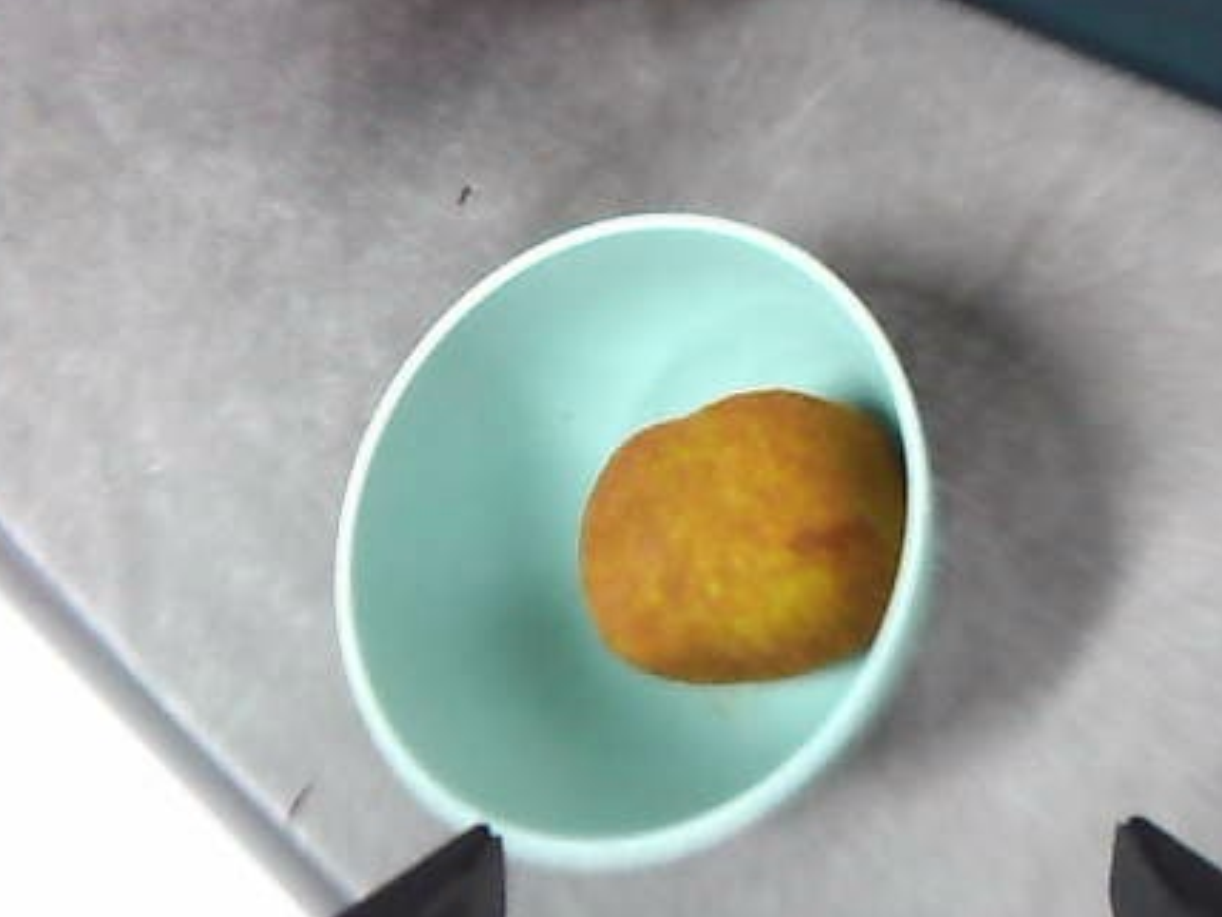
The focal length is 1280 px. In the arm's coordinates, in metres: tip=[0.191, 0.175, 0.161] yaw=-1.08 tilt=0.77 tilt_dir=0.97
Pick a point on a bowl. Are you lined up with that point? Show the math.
Bowl: pixel (468, 562)
Spot straight below the gripper: (1092, 907)
Gap right in the picture ≈ -0.118 m
Gap up in the picture ≈ 0.069 m
Picture right, in the arm's axes = (cos(yaw), sin(yaw)) = (cos(-1.08), sin(-1.08)) = (0.471, -0.882)
Picture up, in the arm's axes = (-sin(yaw), cos(yaw)) = (0.882, 0.471)
Move = gap right × picture right + gap up × picture up = -0.118 × (0.471, -0.882) + 0.069 × (0.882, 0.471) = (0.005, 0.137) m
Target = tip + move = (0.191, 0.175) + (0.005, 0.137) = (0.196, 0.312) m
Length of the move = √(0.005² + 0.137²) = 0.137 m
Lined up (within 0.02 m)? 0.137 ≥ 0.02, so no
